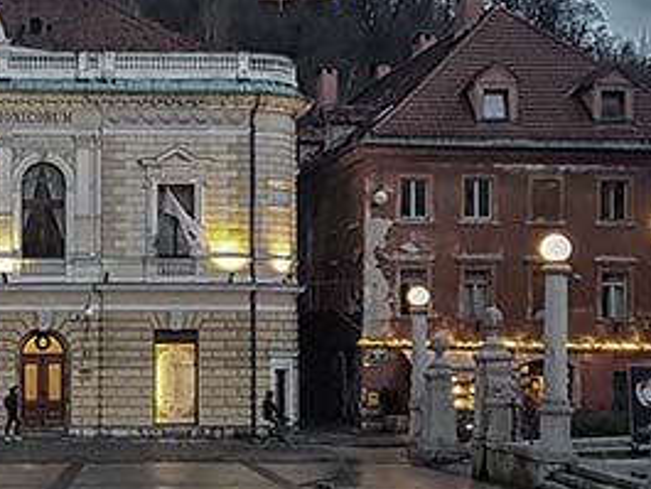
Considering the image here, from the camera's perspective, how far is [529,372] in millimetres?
53356

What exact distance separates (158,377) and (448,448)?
1644 centimetres

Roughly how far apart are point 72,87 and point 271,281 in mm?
8490

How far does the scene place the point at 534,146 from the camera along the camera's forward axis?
179ft

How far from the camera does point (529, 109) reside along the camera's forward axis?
184ft

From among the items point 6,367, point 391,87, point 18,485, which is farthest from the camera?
point 391,87

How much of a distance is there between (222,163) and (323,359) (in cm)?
1142

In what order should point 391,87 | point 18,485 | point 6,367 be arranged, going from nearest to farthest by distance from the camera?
point 18,485
point 6,367
point 391,87

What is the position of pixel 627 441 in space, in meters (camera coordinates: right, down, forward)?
(6.02, 3.95, 35.30)

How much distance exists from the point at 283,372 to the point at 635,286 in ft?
37.9

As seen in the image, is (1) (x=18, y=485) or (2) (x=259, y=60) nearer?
(1) (x=18, y=485)

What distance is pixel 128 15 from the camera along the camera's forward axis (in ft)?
186

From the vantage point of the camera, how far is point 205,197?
52074mm

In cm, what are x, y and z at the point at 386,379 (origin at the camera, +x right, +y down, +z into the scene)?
(187, 419, 5350)

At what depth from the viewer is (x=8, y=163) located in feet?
167

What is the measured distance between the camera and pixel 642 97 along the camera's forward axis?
57.2 m

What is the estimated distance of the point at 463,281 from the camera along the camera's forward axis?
5431cm

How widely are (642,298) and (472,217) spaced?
5848mm

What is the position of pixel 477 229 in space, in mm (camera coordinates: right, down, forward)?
(4742, -471, 54557)

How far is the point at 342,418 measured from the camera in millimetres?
58249

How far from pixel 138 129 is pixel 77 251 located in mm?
4235

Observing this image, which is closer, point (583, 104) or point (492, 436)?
point (492, 436)
